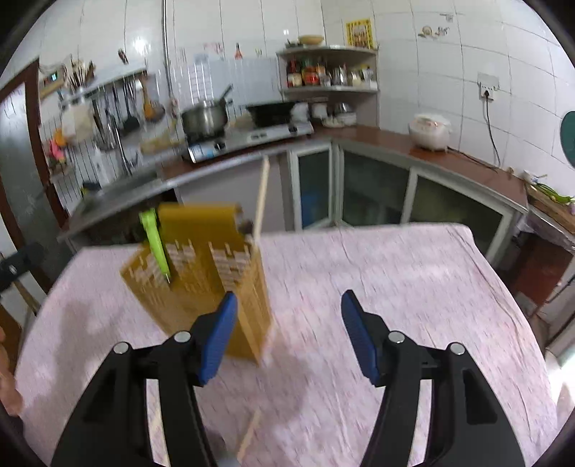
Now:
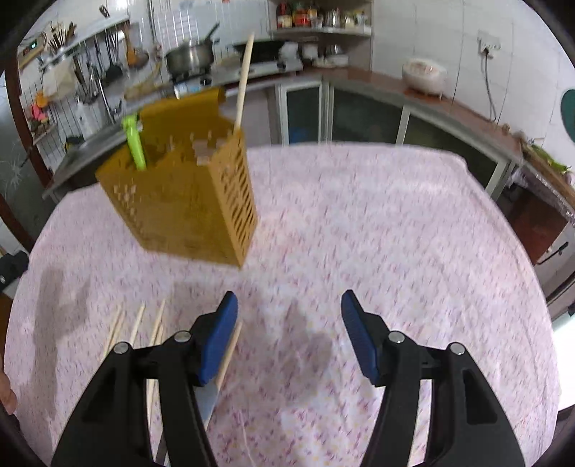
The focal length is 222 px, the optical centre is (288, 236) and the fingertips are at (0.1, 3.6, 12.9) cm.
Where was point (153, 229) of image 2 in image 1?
[173, 318]
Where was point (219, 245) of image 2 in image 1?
[237, 345]
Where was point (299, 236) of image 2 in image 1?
[311, 336]
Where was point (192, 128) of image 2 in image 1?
[209, 237]
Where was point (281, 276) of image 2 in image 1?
[294, 374]
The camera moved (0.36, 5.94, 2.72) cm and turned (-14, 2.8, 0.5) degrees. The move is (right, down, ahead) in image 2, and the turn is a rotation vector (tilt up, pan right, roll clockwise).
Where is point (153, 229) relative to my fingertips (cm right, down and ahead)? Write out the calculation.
In image 1: (173, 318)
Lens distortion: too large to triangulate
Estimated depth ≈ 21.0 cm
Right of the camera ≈ -14.8 cm
Down from the camera ≈ -0.7 cm
Offset = (right, down, depth) - fingertips = (-14.8, -0.7, 21.0) - (0.1, 3.6, 12.9) = (-14.9, -4.3, 8.1) cm
Between the fingers? no
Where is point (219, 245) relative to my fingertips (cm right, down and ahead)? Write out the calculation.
In image 1: (237, 345)
Lens distortion: too large to triangulate
Estimated depth ≈ 20.9 cm
Right of the camera ≈ -6.7 cm
Down from the camera ≈ 0.9 cm
Offset = (right, down, depth) - fingertips = (-6.7, 0.9, 20.9) - (0.1, 3.6, 12.9) = (-6.8, -2.7, 8.0) cm
Between the fingers? no
